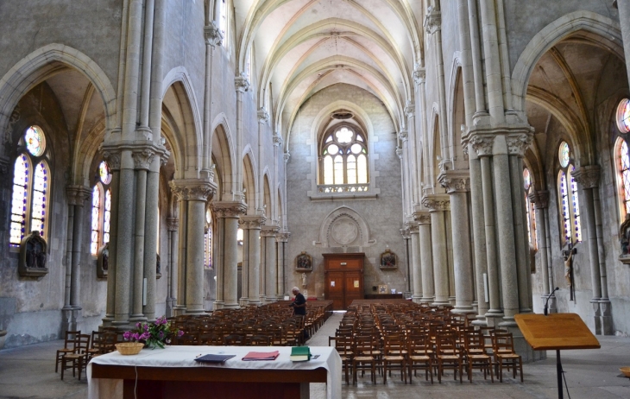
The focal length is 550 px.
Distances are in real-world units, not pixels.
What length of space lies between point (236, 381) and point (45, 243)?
15.6 meters

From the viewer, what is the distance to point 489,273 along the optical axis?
13047 millimetres

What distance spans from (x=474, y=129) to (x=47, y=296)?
1590cm

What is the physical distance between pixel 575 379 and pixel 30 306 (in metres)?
16.9

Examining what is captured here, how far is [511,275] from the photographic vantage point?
12.6 metres

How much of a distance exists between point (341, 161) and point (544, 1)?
29.4 meters

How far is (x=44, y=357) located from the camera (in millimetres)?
14727

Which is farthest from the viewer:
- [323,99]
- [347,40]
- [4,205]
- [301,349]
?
[323,99]

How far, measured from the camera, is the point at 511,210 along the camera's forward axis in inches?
506

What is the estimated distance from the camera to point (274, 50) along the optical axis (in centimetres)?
3116

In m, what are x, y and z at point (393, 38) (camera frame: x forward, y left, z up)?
(30.45, -4.36, 8.98)

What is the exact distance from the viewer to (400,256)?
128 feet

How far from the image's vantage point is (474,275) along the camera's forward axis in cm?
1978

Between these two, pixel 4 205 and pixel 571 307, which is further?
pixel 571 307

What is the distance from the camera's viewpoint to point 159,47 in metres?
15.1

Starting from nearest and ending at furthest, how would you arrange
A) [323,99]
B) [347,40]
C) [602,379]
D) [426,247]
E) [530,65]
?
1. [602,379]
2. [530,65]
3. [426,247]
4. [347,40]
5. [323,99]

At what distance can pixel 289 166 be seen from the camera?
41.5 meters

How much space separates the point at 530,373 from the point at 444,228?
1247 cm

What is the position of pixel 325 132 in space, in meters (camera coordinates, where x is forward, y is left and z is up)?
(43.62, -0.86, 5.35)

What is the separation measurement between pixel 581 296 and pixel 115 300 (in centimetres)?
1739

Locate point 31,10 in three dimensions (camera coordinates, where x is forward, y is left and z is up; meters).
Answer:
(15.48, 8.04, 5.35)

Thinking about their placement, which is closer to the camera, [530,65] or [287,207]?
[530,65]

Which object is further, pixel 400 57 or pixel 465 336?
pixel 400 57
